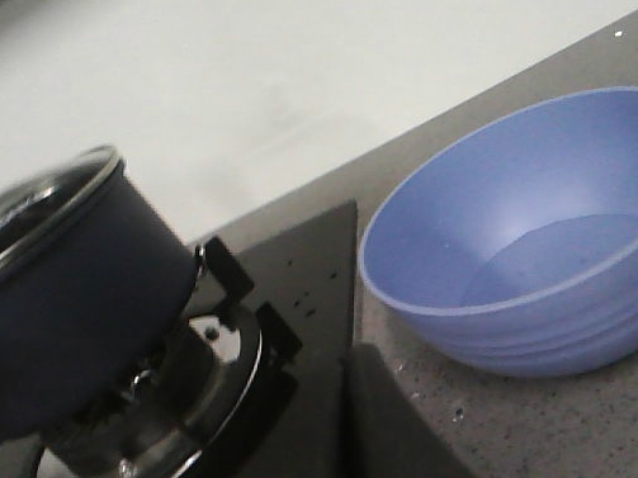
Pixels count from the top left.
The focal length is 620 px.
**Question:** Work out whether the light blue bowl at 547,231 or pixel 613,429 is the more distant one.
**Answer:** the light blue bowl at 547,231

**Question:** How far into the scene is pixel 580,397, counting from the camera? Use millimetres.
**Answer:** ~247 millimetres

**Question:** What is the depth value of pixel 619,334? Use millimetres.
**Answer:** ~207 millimetres

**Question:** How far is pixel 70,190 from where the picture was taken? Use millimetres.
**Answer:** ~319 millimetres

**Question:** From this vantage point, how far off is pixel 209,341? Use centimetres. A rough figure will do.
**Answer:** ~43 centimetres

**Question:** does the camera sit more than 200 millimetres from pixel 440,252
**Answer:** yes

